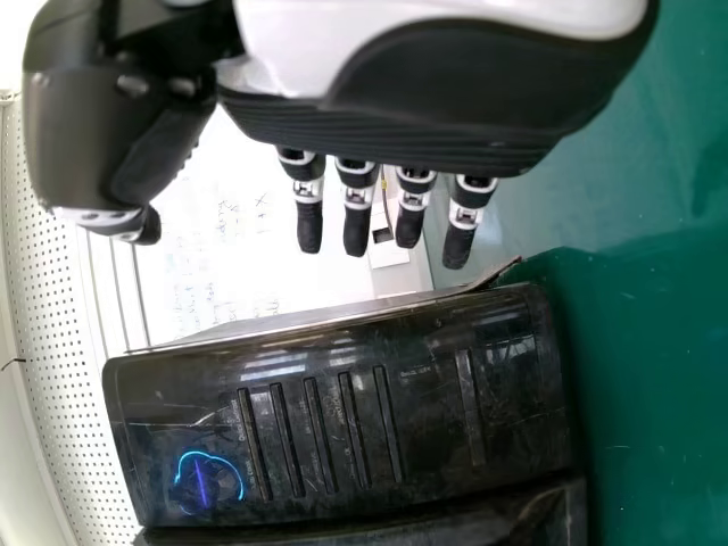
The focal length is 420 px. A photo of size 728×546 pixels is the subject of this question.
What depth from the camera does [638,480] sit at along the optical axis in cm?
15.4

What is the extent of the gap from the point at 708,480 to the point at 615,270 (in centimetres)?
9.8

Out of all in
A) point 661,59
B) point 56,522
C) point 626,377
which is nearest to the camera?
point 661,59

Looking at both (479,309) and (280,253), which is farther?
(280,253)

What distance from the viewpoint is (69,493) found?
62.6 cm

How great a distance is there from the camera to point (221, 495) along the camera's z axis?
197 millimetres

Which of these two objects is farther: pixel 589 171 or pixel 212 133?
pixel 212 133

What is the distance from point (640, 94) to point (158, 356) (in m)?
0.266

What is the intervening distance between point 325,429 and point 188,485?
9.0 cm

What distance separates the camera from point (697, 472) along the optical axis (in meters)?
0.114

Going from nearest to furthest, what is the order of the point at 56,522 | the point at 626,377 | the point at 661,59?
1. the point at 661,59
2. the point at 626,377
3. the point at 56,522

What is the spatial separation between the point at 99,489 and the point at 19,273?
0.487 m

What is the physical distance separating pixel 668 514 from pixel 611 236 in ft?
0.422

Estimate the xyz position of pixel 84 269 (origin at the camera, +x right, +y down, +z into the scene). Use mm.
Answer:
(-594, 47, 711)

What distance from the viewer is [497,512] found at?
0.187 meters

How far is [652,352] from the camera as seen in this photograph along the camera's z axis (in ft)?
0.474

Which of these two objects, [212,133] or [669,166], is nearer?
[669,166]

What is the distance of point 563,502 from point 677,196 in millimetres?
173

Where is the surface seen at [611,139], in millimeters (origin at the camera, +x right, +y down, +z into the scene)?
(97, -45, 154)

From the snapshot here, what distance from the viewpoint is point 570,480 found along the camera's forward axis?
0.193 meters

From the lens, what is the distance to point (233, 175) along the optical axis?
0.796m

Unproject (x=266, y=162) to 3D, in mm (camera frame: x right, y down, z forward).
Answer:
(-226, -168, 808)

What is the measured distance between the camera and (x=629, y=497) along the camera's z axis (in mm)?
160
